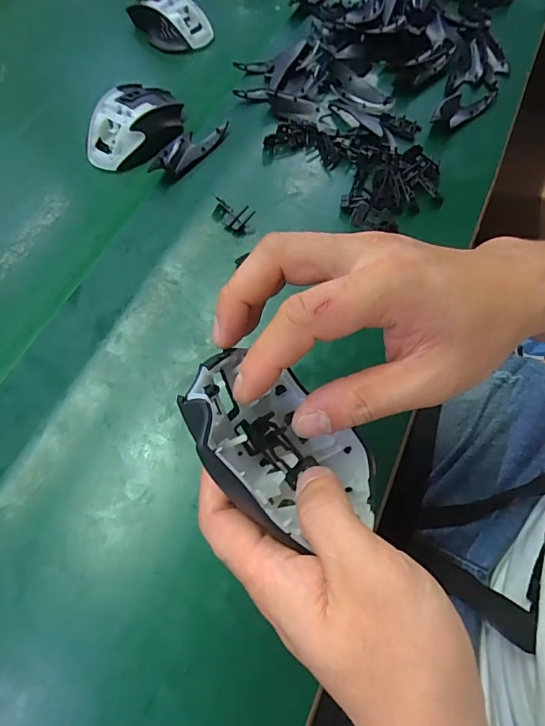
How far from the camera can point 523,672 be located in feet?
0.97

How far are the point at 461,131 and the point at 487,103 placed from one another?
2.12 inches

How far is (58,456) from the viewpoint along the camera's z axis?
1.064ft

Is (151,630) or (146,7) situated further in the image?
(146,7)

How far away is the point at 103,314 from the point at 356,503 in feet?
0.84

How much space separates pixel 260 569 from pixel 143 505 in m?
0.15

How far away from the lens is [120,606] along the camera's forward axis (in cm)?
28.5

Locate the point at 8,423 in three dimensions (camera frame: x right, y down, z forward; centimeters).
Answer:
(-19.4, 4.5, 33.1)

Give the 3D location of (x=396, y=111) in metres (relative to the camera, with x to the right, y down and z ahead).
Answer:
(0.132, -0.268, 0.478)

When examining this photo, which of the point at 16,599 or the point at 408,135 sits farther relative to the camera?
the point at 408,135

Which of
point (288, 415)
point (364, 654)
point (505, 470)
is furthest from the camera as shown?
point (505, 470)

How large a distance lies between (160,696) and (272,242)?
0.27 meters

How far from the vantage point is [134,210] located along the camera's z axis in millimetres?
420

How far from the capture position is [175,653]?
27.6 cm

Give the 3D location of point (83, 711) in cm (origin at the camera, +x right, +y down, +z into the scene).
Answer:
(-11.0, 20.3, 26.1)

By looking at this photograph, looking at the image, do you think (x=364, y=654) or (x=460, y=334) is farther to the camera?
(x=460, y=334)

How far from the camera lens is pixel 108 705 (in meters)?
0.26

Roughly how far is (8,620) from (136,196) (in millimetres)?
351

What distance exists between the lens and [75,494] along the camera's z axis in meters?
0.32

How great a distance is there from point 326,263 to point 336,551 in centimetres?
12.4

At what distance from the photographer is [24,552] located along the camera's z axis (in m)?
0.30

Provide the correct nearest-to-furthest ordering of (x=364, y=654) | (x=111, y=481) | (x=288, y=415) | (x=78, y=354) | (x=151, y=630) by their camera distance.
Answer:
(x=364, y=654) < (x=288, y=415) < (x=151, y=630) < (x=111, y=481) < (x=78, y=354)

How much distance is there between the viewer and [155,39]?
0.53m
